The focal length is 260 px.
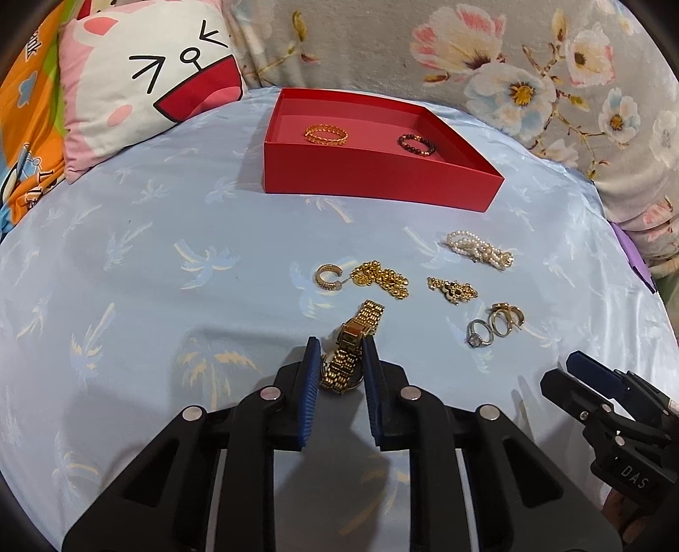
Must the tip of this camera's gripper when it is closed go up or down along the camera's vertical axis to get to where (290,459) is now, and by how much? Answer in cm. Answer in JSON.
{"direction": "down", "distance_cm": 4.6}

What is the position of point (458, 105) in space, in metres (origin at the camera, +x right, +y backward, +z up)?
(0.259, -0.436, 0.370)

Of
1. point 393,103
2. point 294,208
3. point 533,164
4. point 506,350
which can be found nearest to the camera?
point 506,350

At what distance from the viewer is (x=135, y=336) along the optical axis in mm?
113

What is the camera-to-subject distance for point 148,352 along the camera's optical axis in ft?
0.359

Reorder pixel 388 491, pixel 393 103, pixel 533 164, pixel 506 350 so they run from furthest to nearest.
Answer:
1. pixel 533 164
2. pixel 393 103
3. pixel 506 350
4. pixel 388 491

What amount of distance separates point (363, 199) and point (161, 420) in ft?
0.733

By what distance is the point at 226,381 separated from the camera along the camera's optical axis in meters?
0.112

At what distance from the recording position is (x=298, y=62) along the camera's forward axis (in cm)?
39.7

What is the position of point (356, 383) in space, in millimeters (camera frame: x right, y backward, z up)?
(8, -119, -52)

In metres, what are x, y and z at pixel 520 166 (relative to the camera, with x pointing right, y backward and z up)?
(0.338, -0.372, 0.205)

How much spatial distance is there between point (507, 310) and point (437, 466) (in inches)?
6.11

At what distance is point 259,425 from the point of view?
0.200 ft

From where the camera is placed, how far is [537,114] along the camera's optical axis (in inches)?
15.04

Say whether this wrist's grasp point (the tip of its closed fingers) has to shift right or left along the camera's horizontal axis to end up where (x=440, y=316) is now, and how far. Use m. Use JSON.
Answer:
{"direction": "right", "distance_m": 0.065}

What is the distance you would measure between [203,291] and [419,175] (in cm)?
19.8

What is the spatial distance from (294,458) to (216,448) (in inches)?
1.85

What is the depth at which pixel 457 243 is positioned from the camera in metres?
0.201

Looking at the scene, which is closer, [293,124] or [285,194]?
[285,194]

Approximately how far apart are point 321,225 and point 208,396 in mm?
142

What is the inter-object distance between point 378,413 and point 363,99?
16.95 inches

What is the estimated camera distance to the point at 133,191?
0.644 feet

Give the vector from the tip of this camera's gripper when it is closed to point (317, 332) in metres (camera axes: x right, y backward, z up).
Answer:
(-0.012, -0.008, 0.004)

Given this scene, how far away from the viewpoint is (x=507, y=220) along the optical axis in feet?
0.861

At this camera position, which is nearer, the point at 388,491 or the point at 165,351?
the point at 388,491

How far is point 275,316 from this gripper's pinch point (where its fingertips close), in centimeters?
3.9
